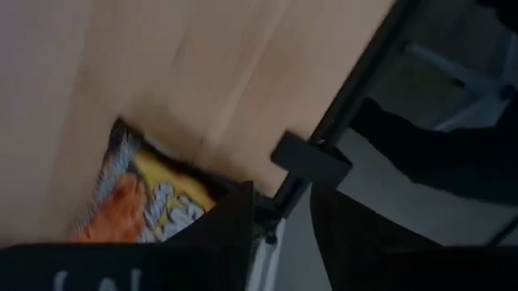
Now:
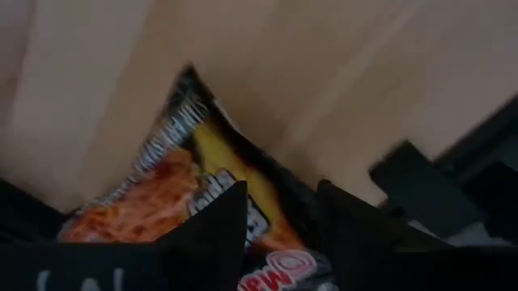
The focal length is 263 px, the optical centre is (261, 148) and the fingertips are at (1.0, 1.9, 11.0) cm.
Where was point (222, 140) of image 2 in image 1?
[156, 160]
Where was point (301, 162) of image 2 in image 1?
[221, 161]
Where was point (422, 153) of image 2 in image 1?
[300, 137]
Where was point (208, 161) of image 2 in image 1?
[150, 178]
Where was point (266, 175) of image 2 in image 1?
[195, 177]
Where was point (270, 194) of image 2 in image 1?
[202, 190]
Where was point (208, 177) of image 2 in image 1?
[153, 191]
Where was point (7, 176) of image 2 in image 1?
out of view
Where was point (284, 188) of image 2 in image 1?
[211, 183]
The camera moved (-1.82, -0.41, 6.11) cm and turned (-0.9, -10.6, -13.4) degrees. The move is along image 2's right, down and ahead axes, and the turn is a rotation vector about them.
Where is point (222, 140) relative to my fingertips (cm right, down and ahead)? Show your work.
Same point in image 1: (156, 160)
Lens distortion: small
With the camera's turn undone = (156, 160) rotated by (0.9, 10.6, 13.4) degrees = (209, 137)
Shift in x = 209 − 222 = -13 px
Pixels from centre = 209 − 261 = -52 px
Depth = (focal length × move right − pixels from centre × move ahead) / shift = (263 × (-1.82) − (-52) × 6.11) / (-13) = (-478.66 − (-317.72)) / (-13) = -160.94 / (-13) = 12.4 cm
Right of the camera = (x − centre x) × depth / focal length = (222 − 261) × 12.4 / 263 = -1.8 cm
Down from the camera = (y − centre y) × depth / focal length = (140 − 148) × 12.4 / 263 = -0.4 cm
From the fingertips = (right, down, depth) − fingertips = (-1.8, -0.4, 12.4) − (1.0, 1.9, 11.0) = (-2.8, -2.3, 1.4) cm
Between the fingers? no
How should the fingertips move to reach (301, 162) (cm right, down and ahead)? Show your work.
Same point in image 1: (221, 161)
Lens distortion: small
With the camera's turn undone = (221, 161) rotated by (0.9, 10.6, 13.4) degrees = (268, 153)
Shift in x = 268 − 301 = -33 px
Pixels from centre = 268 − 261 = 7 px
Depth = (focal length × move right − pixels from centre × move ahead) / shift = (263 × (-1.82) − 7 × 6.11) / (-33) = (-478.66 − 42.77) / (-33) = -521.43 / (-33) = 15.8 cm
Right of the camera = (x − centre x) × depth / focal length = (301 − 261) × 15.8 / 263 = 2.4 cm
Down from the camera = (y − centre y) × depth / focal length = (162 − 148) × 15.8 / 263 = 0.8 cm
From the fingertips = (right, down, depth) − fingertips = (2.4, 0.8, 15.8) − (1.0, 1.9, 11.0) = (1.4, -1.1, 4.8) cm
Between the fingers? no
